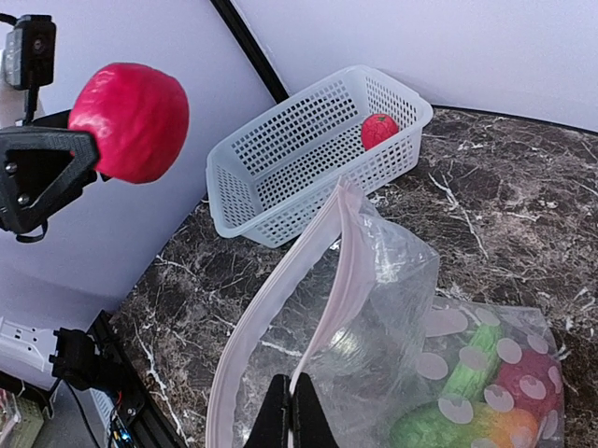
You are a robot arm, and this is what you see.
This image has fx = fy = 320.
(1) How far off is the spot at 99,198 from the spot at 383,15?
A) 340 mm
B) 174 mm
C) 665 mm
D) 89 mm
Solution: C
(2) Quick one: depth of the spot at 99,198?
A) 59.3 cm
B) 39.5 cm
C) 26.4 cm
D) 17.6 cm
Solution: A
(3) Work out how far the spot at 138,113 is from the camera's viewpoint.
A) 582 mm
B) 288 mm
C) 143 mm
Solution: C
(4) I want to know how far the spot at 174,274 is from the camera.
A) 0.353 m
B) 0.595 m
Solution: B
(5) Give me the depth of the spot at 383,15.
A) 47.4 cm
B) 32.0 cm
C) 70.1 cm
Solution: A
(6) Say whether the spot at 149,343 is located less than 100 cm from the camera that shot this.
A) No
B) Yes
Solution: B
